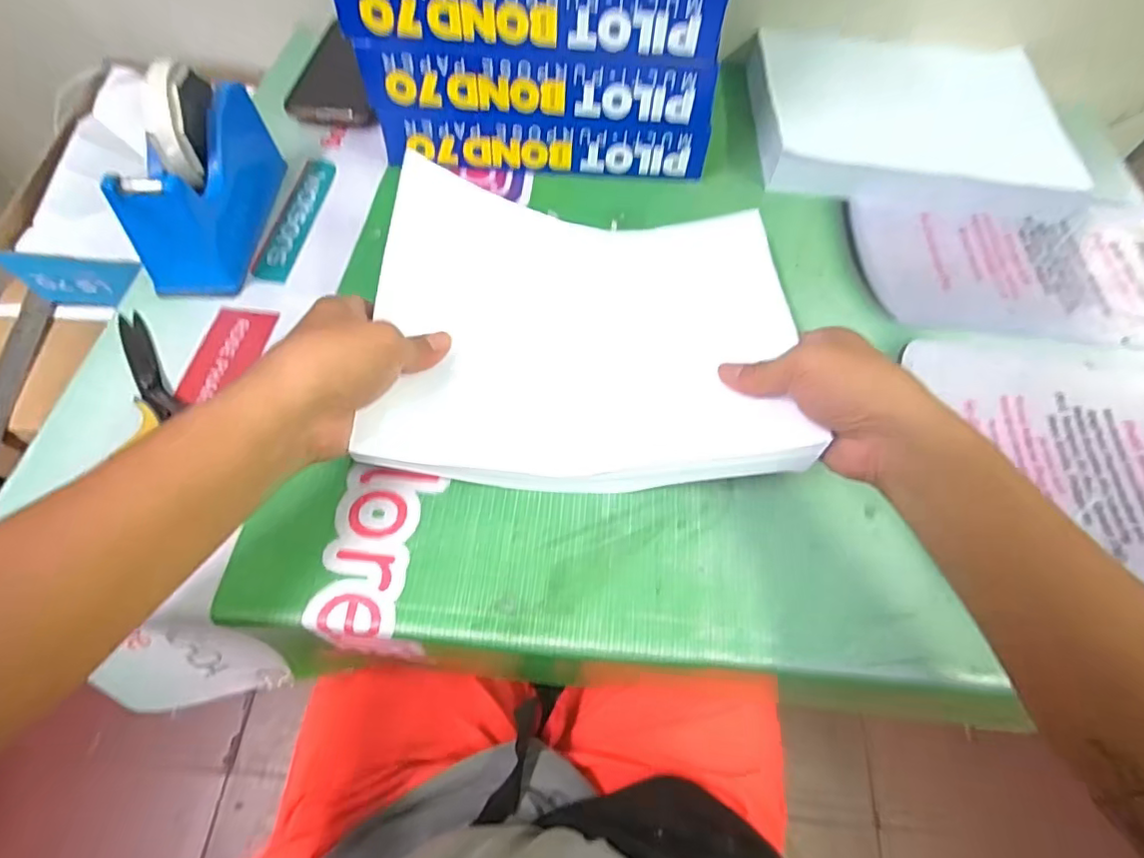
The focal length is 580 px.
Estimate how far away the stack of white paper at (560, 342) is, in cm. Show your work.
Opposite edges: (381, 266), (799, 339)
Real span ≈ 27.6 cm
Apparent span = √((799 - 381)² + (339 - 266)²) = 424 px
Distance from the camera = focal length · real span / apparent span = 580 · 27.6 / 424 = 37.8 cm
